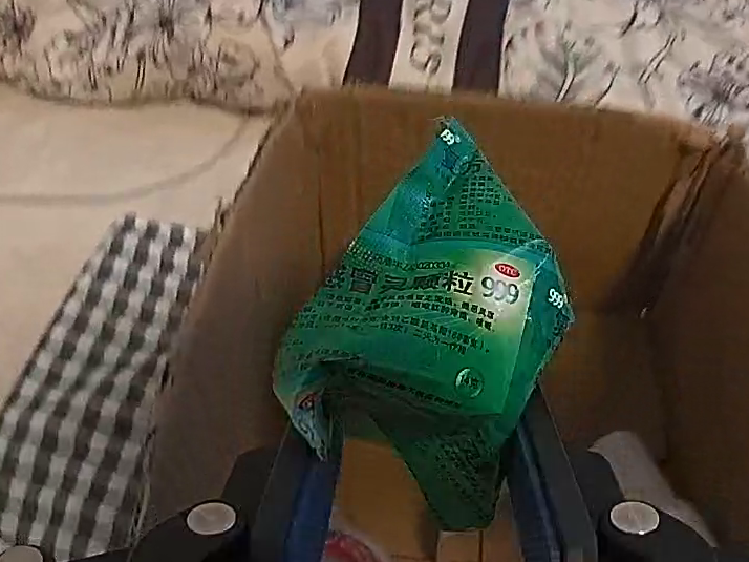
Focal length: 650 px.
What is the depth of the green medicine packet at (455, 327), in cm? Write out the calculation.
True size ≈ 3.9 cm
Endpoints: (340, 261), (539, 375)
Size in pixels = sqrt((539 - 340)^2 + (375 - 261)^2) = 229 px
Distance from the camera = focal length * true size / size in pixels = 650 * 3.9 / 229 = 11.1 cm
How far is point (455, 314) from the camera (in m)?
0.10
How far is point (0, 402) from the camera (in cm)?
32.4
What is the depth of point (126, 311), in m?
0.37
